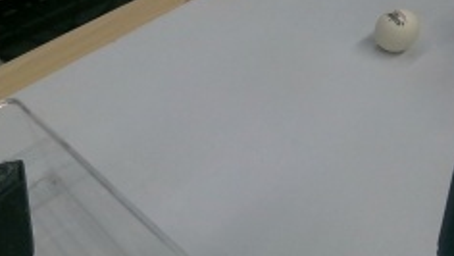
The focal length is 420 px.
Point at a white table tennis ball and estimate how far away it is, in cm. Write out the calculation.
Pixel: (395, 29)
Opposite edges: (376, 30), (418, 30)
Size in the image = 418 − 376 = 42 px
Actual size ≈ 3.7 cm
Depth = focal length × actual size / size in the image = 420 × 3.7 / 42 = 37.0 cm
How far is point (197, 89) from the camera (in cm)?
40.0
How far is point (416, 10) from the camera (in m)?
0.459
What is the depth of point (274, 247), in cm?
27.8
